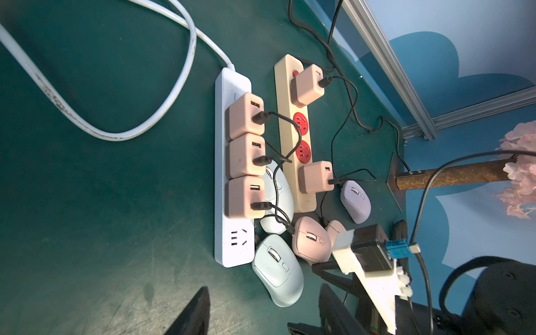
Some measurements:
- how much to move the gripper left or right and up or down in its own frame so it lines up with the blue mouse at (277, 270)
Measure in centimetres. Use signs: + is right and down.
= 1.7, 11.9
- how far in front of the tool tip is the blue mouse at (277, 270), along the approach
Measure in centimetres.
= 10.7
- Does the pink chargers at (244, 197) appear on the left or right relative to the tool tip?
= left
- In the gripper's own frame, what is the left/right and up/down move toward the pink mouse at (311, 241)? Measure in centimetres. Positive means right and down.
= 7.1, 11.4
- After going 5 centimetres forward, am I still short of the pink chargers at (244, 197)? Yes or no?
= Yes
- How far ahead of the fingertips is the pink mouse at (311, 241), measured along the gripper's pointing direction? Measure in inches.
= 6.0
